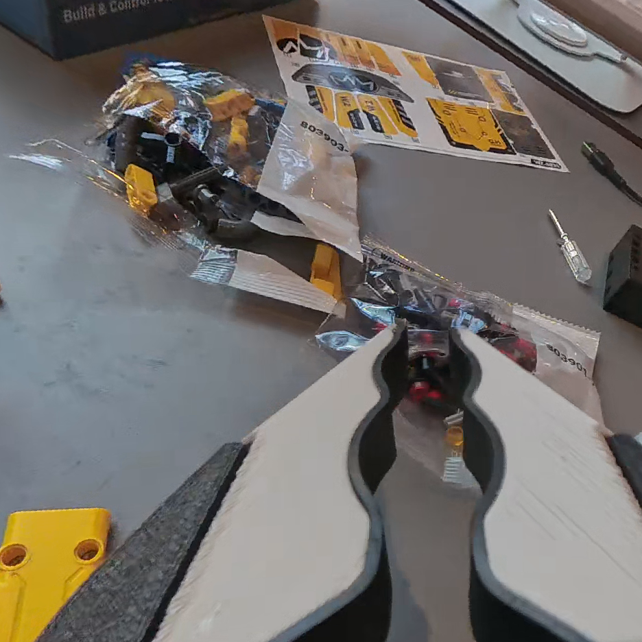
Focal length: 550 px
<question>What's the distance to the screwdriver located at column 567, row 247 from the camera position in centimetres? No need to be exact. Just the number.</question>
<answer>31</answer>
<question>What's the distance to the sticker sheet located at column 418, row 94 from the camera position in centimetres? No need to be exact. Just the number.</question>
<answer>39</answer>
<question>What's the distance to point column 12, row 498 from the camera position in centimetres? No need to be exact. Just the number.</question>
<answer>17</answer>
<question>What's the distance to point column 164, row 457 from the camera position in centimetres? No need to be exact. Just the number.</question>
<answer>18</answer>
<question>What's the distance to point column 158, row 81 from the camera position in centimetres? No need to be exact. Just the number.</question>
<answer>27</answer>
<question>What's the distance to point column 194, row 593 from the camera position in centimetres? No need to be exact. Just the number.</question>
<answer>7</answer>
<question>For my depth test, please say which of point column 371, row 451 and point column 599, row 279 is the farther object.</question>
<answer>point column 599, row 279</answer>
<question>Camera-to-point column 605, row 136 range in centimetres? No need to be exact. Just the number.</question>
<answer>43</answer>
